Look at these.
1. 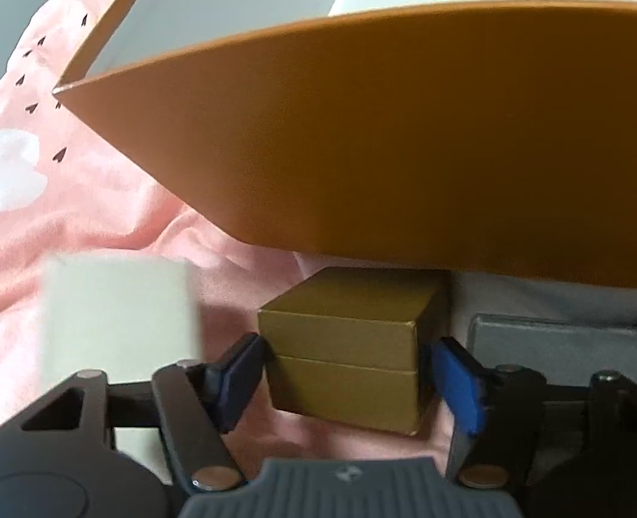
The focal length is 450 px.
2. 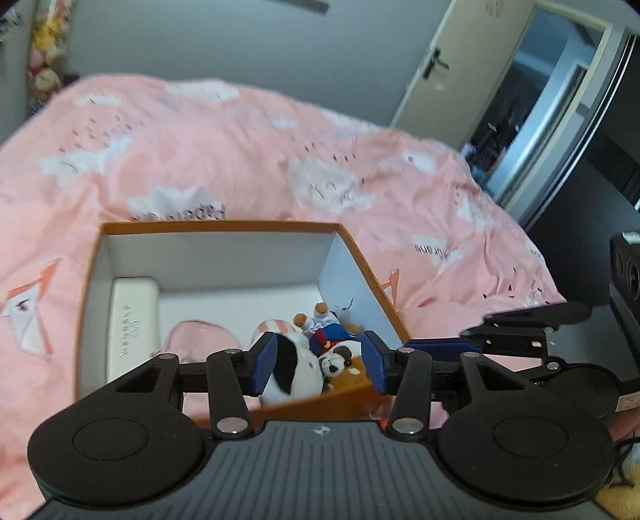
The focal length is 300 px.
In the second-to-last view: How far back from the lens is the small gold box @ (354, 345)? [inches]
5.0

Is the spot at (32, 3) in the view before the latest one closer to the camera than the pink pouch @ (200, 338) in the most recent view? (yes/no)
no

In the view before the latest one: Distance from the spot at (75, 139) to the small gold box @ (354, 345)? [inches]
12.8

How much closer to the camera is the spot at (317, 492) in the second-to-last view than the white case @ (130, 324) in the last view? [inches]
8.9

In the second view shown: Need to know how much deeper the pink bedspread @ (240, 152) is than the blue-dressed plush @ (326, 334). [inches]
6.0

